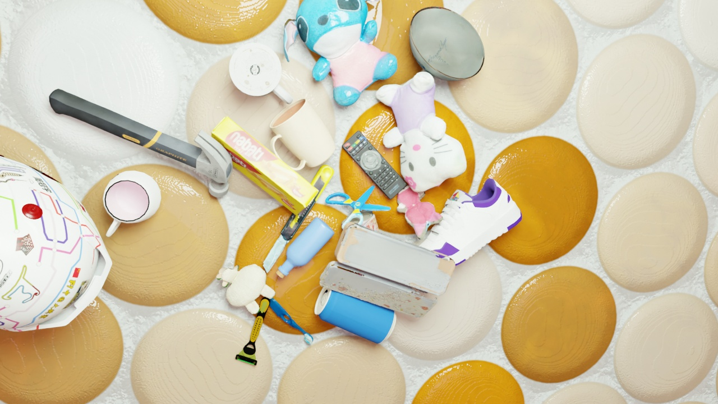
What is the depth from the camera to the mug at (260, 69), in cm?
87.8
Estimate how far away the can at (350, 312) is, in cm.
99.8
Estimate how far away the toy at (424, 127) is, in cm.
94.5
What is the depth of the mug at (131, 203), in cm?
89.0
